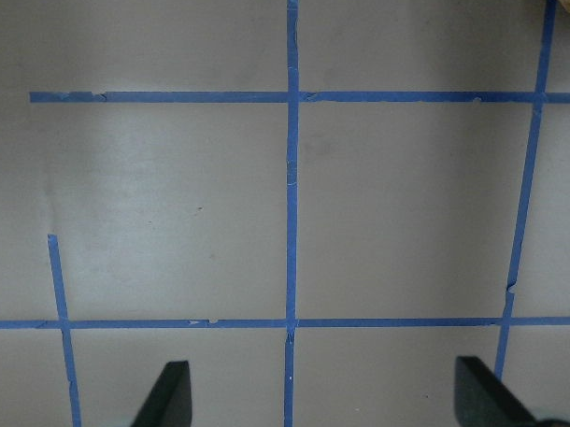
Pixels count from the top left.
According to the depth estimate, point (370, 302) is 0.467 meters from the camera.
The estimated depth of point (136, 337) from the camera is 0.476 meters.
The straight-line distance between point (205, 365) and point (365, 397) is 0.187 meters.
